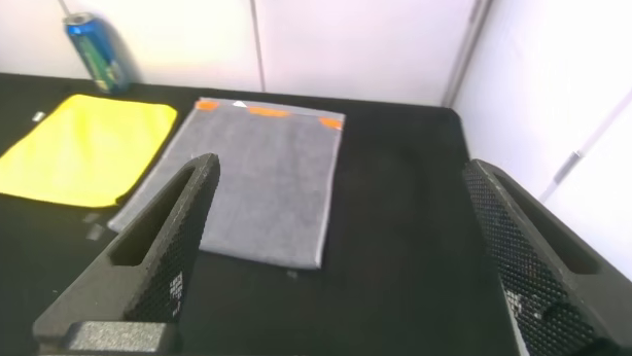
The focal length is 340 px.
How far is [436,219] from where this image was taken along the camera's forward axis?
21.08 inches

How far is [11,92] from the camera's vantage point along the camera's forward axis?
2.528 ft

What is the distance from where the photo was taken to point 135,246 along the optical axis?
0.08m

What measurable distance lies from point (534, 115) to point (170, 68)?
28.32 inches

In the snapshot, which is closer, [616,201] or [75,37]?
[616,201]

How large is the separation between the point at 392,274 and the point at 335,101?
41.8cm

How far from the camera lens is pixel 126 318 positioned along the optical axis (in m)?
0.07

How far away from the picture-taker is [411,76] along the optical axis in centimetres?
70.4

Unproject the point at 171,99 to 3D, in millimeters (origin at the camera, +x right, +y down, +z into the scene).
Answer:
(-326, -178, 751)

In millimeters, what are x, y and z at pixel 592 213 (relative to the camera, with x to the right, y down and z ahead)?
(277, 36, 333)

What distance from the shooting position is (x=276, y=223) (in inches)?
20.48

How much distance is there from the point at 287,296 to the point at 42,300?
336 mm

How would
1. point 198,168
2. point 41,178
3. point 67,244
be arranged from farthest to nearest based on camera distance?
point 41,178, point 67,244, point 198,168

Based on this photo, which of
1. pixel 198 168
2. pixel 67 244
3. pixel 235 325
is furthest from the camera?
pixel 67 244

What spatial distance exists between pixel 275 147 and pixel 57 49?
0.59 metres

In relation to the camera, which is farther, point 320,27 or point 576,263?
point 320,27

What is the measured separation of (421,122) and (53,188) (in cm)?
69.9

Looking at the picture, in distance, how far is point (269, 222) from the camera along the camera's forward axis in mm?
522

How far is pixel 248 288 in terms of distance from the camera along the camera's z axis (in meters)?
0.46

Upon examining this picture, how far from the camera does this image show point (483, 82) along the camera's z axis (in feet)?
1.97

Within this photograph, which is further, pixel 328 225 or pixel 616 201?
pixel 328 225

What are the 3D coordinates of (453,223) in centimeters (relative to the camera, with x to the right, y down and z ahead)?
(21.8, 7.3, 53.0)

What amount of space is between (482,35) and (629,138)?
15.49 inches
